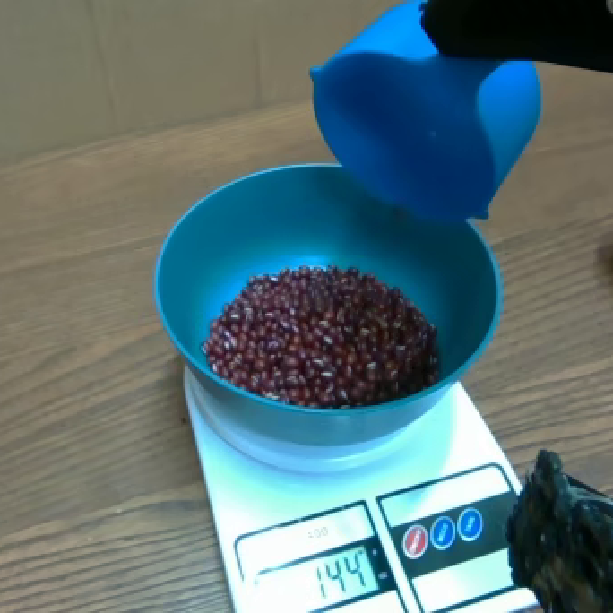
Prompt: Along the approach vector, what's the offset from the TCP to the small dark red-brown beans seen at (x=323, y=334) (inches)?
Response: About 8 inches

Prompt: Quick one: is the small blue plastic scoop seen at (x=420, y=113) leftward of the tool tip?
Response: No

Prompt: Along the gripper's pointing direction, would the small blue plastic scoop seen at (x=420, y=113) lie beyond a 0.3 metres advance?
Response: No

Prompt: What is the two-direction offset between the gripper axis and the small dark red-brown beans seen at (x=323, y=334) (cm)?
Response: Right 4 centimetres, then down 9 centimetres

